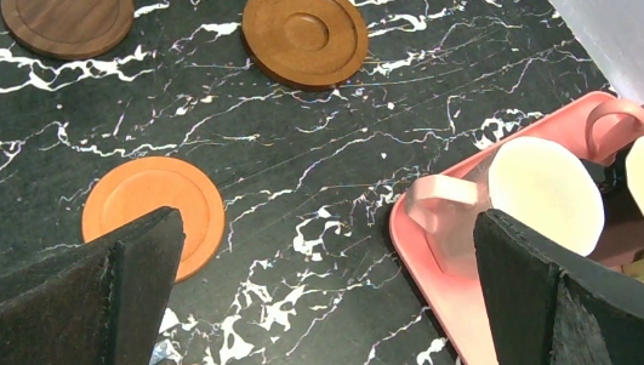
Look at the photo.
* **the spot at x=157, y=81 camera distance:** 40.1 cm.
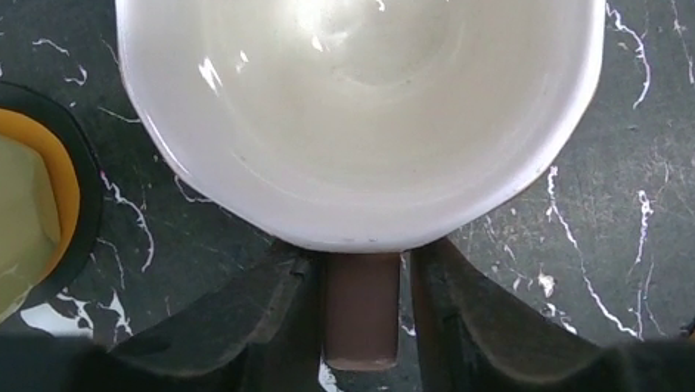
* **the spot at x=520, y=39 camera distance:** 11.4 cm.
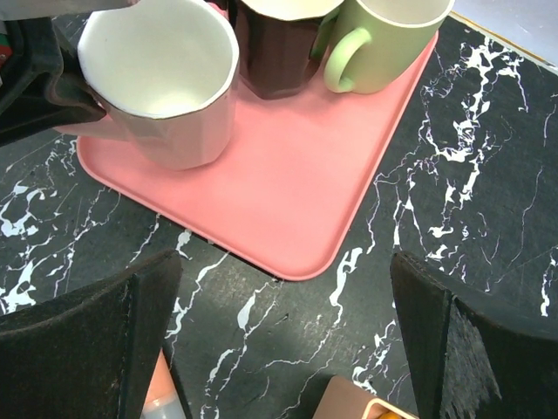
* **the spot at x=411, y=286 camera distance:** 12.1 cm.
